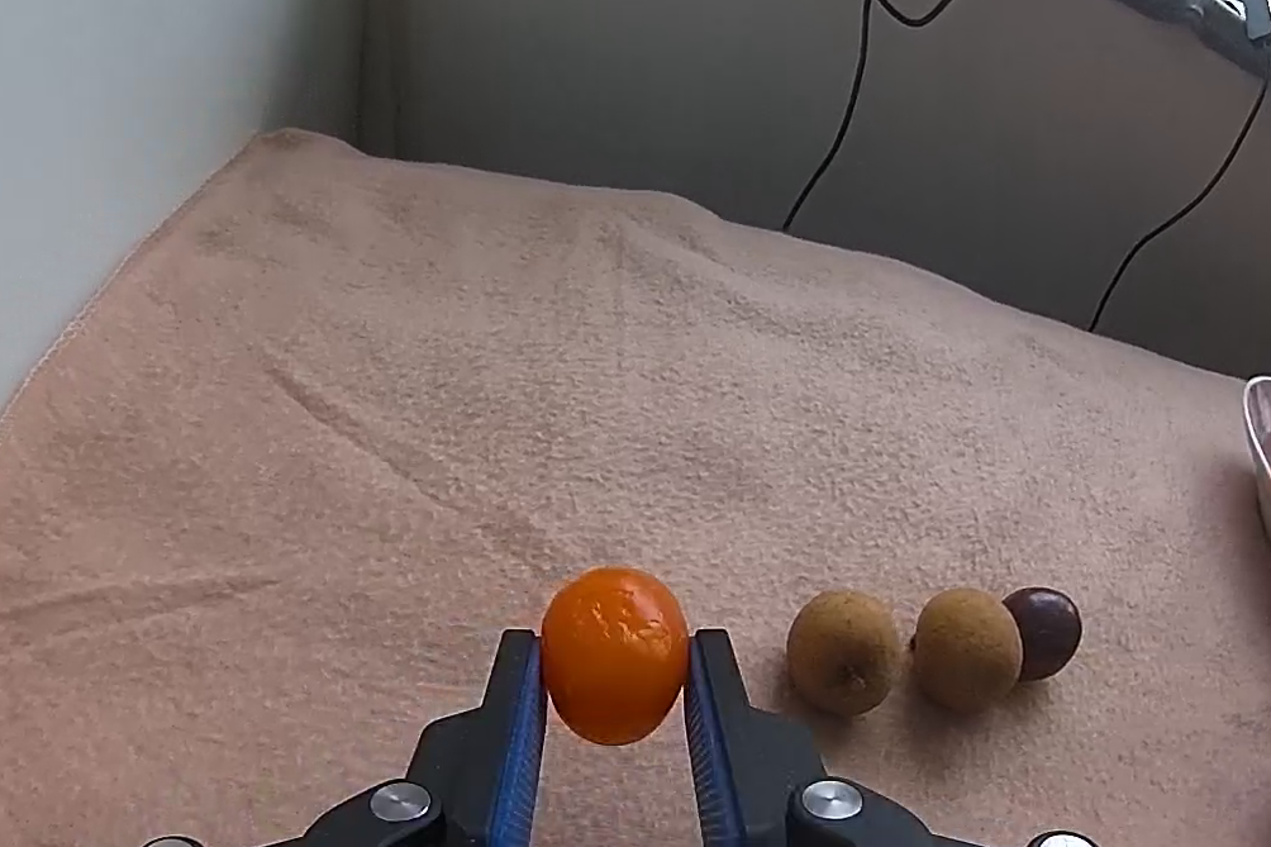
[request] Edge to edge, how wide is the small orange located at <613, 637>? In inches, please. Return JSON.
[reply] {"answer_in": 0.8}
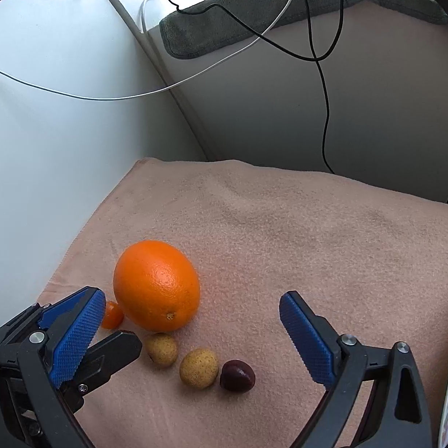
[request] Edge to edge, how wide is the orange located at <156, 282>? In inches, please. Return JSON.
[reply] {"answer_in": 2.4}
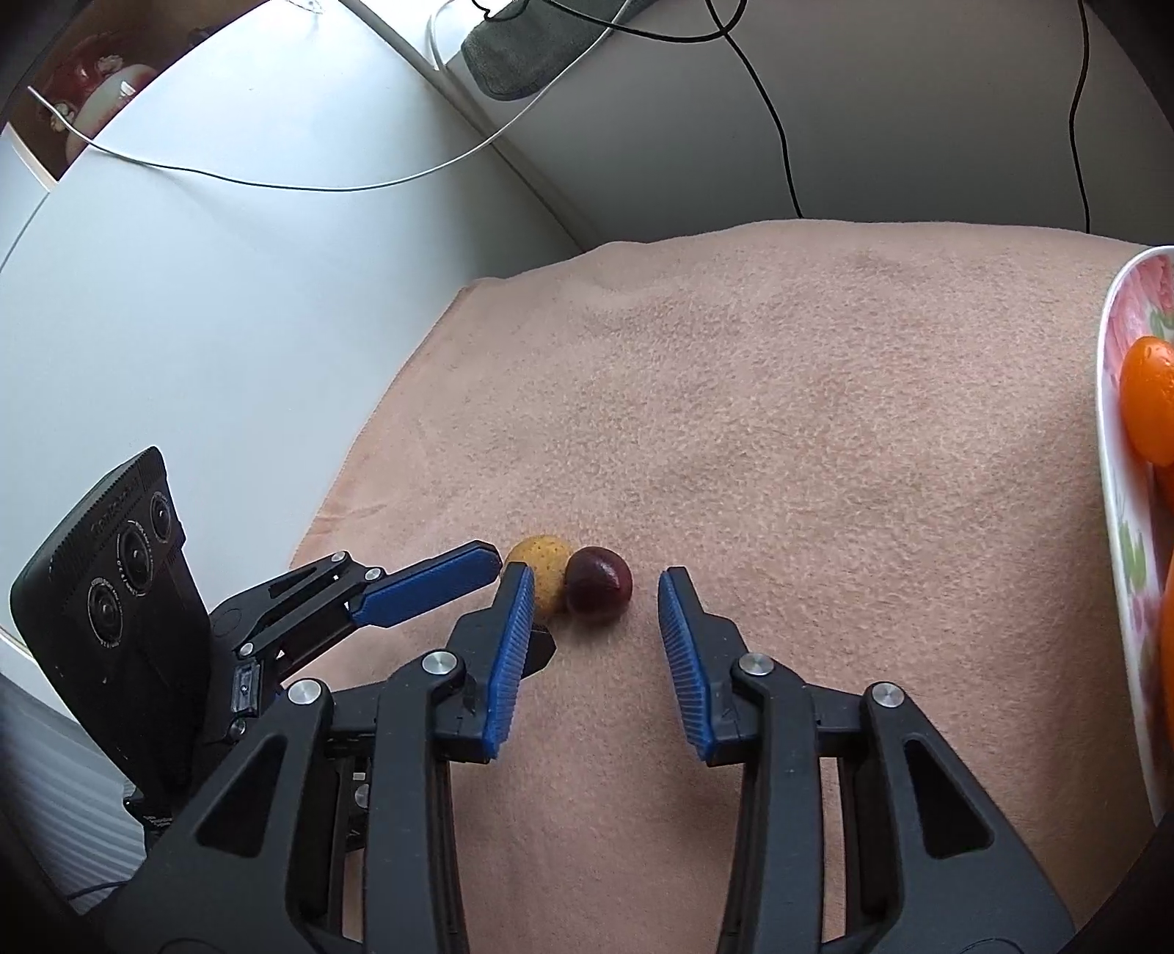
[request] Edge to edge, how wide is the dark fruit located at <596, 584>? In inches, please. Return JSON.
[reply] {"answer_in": 0.8}
